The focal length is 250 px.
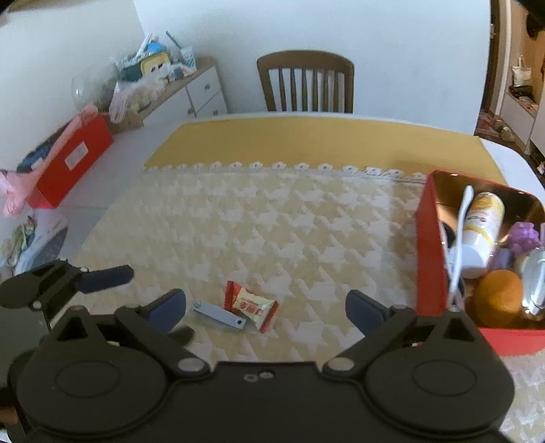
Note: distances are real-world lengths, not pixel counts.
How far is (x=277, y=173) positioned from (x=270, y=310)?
8.36 inches

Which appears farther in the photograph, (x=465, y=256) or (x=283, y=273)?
(x=283, y=273)

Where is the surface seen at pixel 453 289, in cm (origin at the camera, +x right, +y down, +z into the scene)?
(16.3, 4.9, 17.4)

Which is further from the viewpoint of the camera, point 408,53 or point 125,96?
point 408,53

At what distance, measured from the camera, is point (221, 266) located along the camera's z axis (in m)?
0.278

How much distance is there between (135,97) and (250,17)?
63.1 cm

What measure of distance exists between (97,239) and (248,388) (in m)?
0.407

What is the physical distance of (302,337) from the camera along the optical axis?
0.213 m

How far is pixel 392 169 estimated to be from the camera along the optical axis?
328 mm

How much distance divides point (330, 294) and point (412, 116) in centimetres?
115.0

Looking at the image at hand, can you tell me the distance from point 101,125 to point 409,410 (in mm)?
791

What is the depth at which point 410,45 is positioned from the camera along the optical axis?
713mm

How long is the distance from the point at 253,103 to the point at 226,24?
438mm

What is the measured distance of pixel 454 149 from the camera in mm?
344

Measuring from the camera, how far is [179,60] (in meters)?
0.860

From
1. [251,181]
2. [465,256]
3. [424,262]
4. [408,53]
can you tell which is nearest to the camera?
[465,256]

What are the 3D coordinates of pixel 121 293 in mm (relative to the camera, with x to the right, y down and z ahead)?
(-183, 76, 276)

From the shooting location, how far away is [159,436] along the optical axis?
0.033 m

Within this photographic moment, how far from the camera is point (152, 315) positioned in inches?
3.64

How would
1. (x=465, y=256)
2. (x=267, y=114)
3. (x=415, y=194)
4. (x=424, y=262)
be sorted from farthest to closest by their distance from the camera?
(x=267, y=114), (x=415, y=194), (x=424, y=262), (x=465, y=256)

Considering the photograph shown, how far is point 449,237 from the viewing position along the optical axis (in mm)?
228

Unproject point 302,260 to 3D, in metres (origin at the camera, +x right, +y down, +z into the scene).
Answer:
(0.038, 0.029, 0.266)

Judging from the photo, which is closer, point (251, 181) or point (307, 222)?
point (307, 222)
